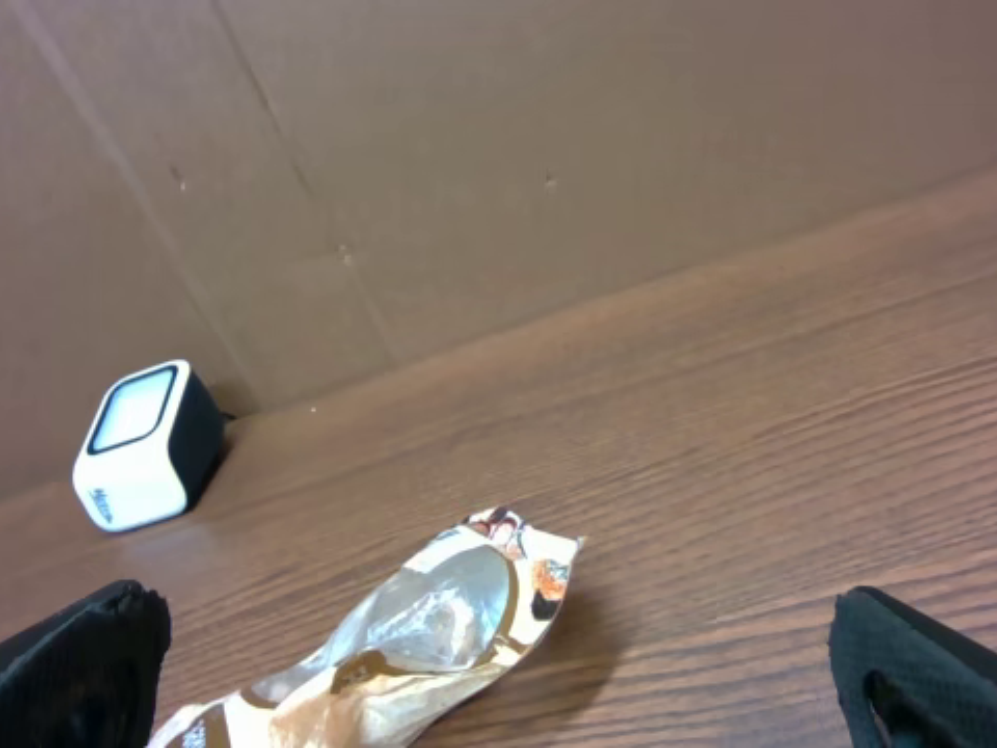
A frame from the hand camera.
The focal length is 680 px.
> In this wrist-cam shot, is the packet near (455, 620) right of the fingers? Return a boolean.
False
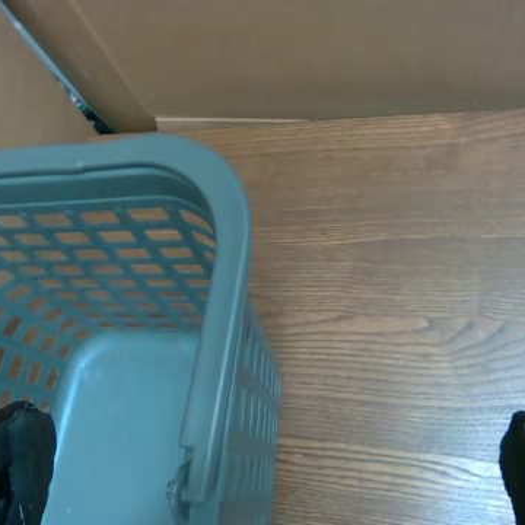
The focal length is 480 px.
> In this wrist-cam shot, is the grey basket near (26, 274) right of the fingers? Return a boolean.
False
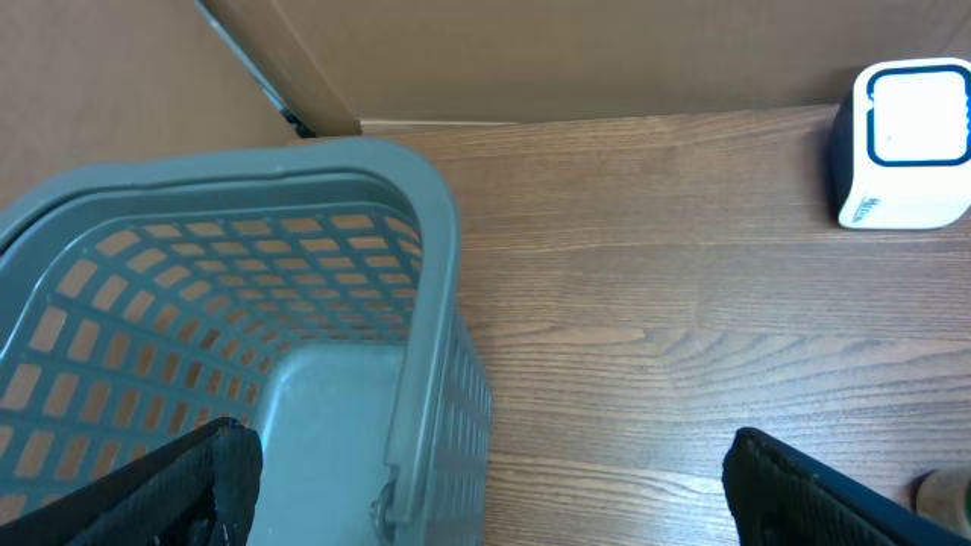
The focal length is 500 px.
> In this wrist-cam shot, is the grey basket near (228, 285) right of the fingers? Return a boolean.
False
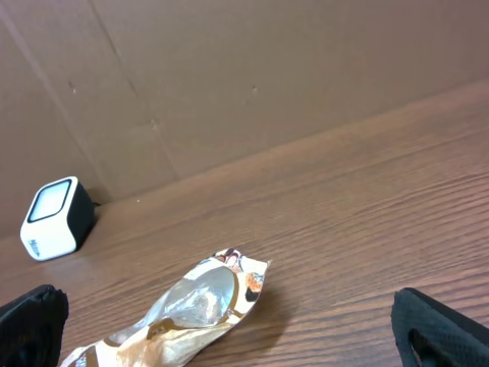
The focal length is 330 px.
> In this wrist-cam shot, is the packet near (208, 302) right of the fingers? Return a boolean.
False
